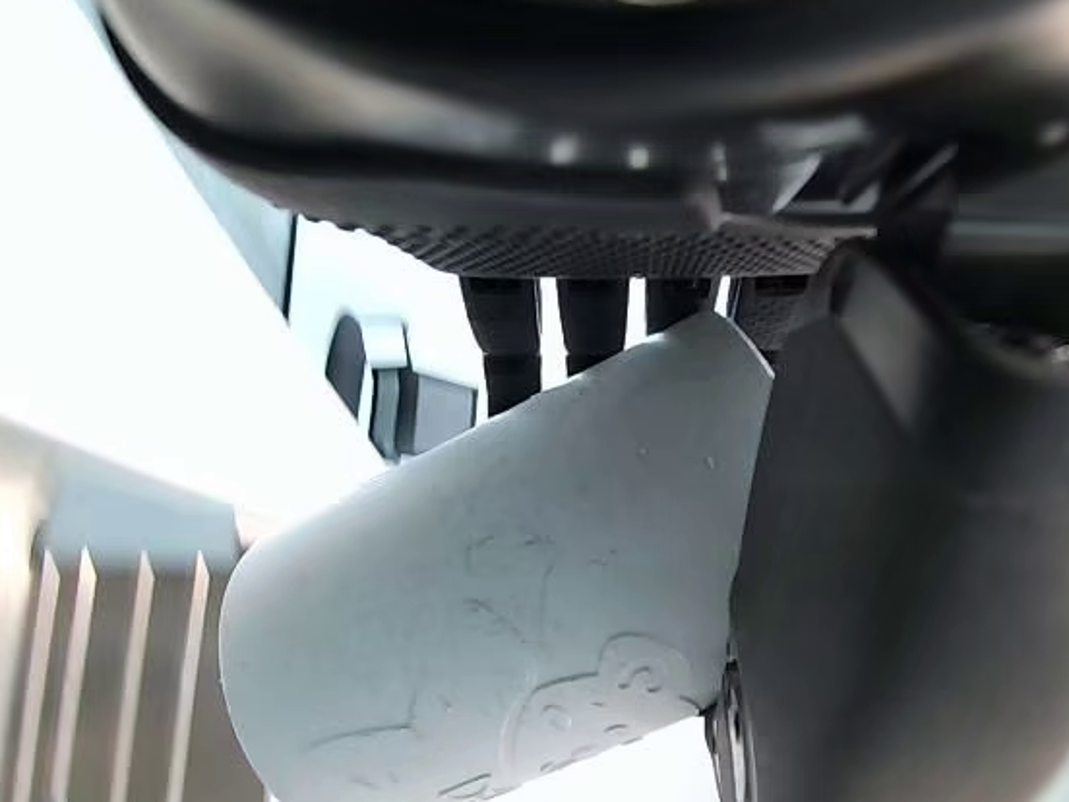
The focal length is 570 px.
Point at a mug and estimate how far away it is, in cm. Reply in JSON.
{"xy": [490, 603], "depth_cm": 8.1}
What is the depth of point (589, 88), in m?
0.044
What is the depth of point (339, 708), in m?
0.084
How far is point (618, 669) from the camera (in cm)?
7.9
